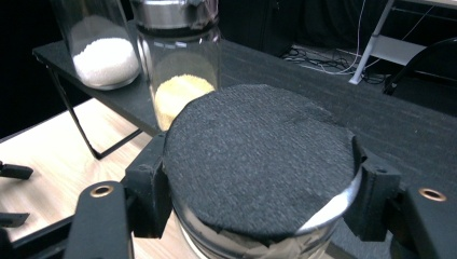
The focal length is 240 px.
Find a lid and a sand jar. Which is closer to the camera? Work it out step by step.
Lid: at (162, 14), depth ≈ 13.3 cm
Sand jar: at (91, 18), depth ≈ 20.2 cm
Depths: 13.3 < 20.2
Closer: lid
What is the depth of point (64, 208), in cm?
38.0
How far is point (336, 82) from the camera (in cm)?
27.7
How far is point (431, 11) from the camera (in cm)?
148.5
